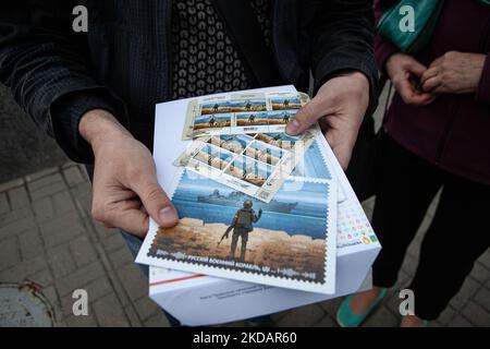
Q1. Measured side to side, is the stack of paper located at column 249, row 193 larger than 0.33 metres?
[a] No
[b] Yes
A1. a

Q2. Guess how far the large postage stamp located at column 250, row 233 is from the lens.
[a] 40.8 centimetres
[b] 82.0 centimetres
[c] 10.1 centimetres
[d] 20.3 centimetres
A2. a

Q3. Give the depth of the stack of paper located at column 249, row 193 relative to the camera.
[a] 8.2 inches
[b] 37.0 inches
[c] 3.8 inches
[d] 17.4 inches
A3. d

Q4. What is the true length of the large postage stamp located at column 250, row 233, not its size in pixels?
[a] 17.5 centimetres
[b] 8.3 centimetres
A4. a

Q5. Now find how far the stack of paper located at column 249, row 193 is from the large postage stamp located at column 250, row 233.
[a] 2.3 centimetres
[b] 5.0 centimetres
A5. b

